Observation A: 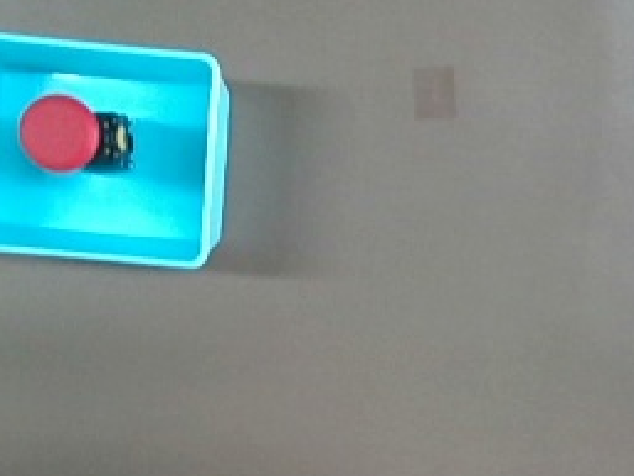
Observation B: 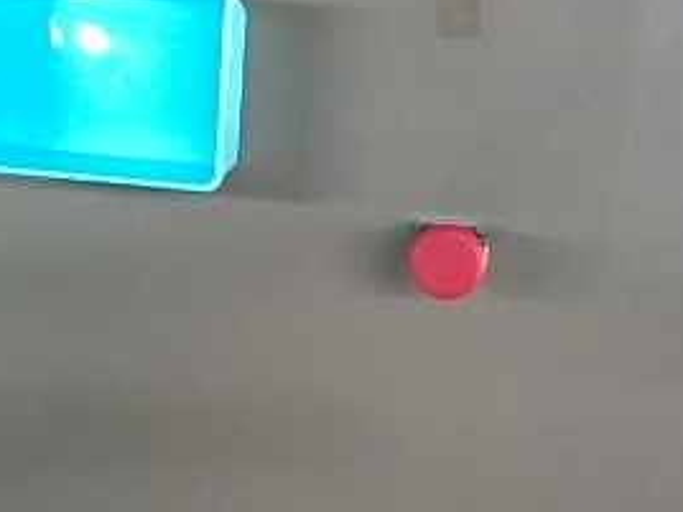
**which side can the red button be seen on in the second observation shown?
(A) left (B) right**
(B)

